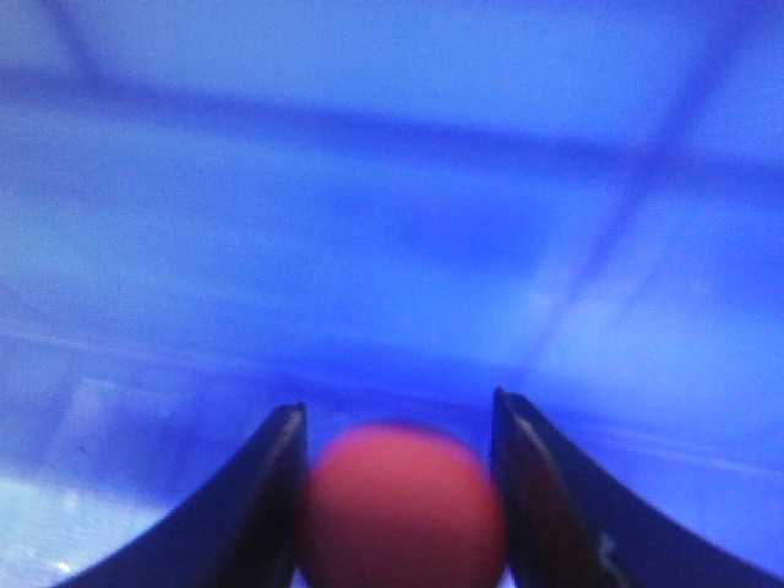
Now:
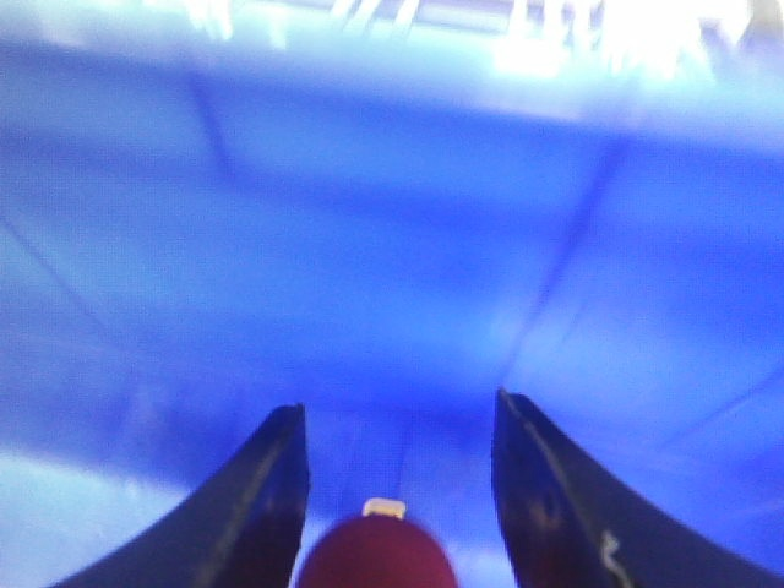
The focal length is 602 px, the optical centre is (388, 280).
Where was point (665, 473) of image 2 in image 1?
[730, 482]
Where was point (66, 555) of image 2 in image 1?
out of view
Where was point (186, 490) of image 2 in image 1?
[136, 504]
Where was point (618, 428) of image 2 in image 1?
[676, 430]
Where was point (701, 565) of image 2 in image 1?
on the gripper
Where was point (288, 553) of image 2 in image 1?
on the gripper
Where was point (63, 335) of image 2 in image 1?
out of view
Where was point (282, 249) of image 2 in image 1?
[211, 194]
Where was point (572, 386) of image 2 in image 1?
[622, 380]
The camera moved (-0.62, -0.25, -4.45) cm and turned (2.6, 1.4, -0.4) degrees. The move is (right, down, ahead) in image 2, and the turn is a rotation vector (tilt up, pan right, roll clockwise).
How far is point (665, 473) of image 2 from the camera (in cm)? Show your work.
In image 1: (730, 482)
Lens distortion: small
Without the rotation = (730, 482) rotated by (-2.6, -1.4, 0.4) degrees = (715, 512)
Shift in x = 715 - 665 = 50 px
Pixels from centre = 715 - 388 = 327 px
Depth = (focal length * move right - pixels from centre * move ahead) / shift = (602 * (-0.62) - 327 * (-4.45)) / 50 = (-373.24 - (-1455.15)) / 50 = 1081.91 / 50 = 21.6 cm
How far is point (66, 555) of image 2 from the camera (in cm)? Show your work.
In image 1: out of view, so can't triangulate
Estimated depth: about 20.3 cm
